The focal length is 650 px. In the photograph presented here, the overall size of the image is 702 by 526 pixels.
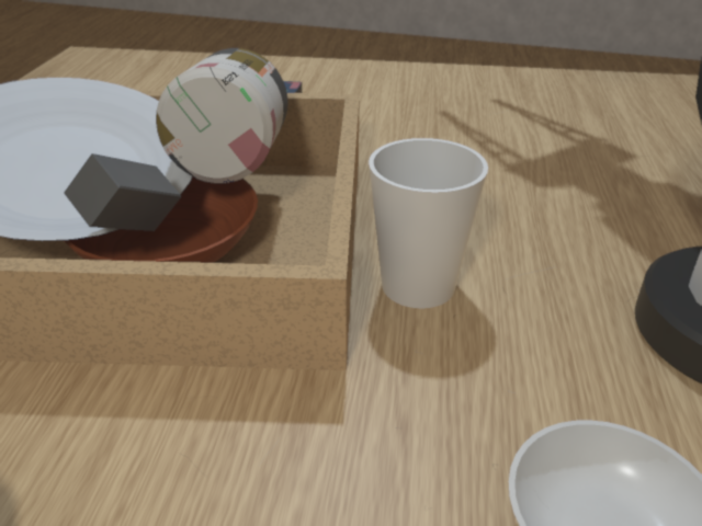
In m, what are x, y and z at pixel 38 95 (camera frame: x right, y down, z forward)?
(-0.271, -0.145, 0.563)

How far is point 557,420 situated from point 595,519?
70mm

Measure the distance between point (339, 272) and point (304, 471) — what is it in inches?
4.56

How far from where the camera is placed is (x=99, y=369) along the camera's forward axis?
427 mm

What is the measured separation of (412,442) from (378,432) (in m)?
0.02

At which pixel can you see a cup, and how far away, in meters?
(423,217), 0.424 meters

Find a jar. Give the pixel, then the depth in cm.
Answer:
[222,115], 46.8 cm

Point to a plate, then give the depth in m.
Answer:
(61, 143), 0.546 m

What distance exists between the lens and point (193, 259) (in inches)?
18.15

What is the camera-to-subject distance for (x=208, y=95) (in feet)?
1.51

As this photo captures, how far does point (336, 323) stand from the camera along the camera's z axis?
0.40 meters

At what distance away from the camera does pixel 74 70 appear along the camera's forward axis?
0.90 m

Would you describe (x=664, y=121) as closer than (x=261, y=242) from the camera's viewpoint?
No

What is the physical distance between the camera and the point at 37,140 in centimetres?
54.3

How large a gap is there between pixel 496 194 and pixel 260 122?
0.26m

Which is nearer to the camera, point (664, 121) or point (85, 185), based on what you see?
point (85, 185)

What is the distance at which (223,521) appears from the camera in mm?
337

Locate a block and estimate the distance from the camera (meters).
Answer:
(121,194), 0.412 meters

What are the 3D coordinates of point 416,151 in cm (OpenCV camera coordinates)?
(4.8, -8.2, 47.7)

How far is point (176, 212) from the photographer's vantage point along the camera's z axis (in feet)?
1.86

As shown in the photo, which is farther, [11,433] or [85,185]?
[85,185]
